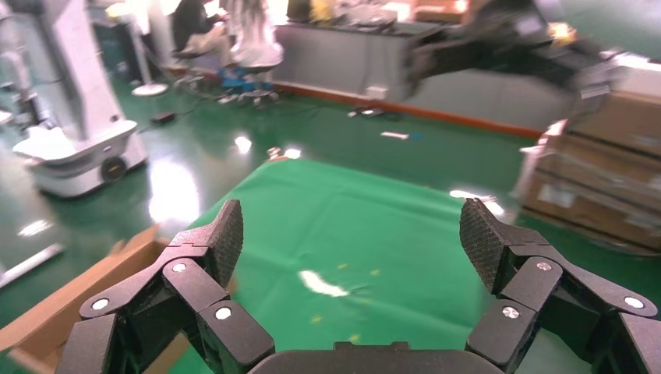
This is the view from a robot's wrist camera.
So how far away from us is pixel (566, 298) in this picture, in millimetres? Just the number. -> 96
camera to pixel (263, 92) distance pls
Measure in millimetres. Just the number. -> 2894
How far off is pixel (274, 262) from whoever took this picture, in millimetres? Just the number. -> 628
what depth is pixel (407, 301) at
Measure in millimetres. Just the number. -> 573
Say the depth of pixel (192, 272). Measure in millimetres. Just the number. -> 102
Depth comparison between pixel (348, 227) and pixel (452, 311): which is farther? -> pixel (348, 227)
